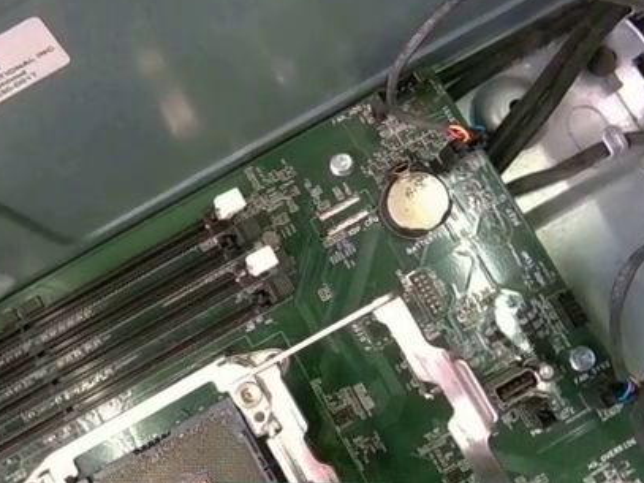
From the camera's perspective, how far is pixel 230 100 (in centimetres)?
16.7

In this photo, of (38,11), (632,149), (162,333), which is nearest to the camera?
(38,11)

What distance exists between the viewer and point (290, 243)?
210mm

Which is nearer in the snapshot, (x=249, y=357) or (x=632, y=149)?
(x=249, y=357)

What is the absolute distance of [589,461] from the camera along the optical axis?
0.205 m

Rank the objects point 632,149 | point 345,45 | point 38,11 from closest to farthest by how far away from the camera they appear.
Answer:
point 38,11, point 345,45, point 632,149

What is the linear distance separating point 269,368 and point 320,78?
0.289ft

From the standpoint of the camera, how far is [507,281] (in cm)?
21.3

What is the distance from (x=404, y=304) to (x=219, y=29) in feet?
0.355

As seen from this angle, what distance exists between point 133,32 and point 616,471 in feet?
0.633

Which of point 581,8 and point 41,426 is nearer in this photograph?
point 41,426

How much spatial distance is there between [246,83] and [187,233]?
6.2cm

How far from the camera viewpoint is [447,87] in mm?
238

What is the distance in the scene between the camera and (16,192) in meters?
0.143

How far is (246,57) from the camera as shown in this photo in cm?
14.9

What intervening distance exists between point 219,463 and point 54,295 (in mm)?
78

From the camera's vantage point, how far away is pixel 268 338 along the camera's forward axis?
20.4 centimetres

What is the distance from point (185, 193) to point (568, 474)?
154 mm

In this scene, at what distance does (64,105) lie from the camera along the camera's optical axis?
122 millimetres

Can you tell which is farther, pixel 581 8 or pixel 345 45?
pixel 581 8

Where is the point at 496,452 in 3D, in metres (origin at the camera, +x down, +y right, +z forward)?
(0.068, 0.056, 0.203)

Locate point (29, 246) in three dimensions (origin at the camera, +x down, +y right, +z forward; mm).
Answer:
(1, -87, 178)

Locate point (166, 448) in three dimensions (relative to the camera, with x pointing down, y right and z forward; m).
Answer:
(0.066, -0.050, 0.193)
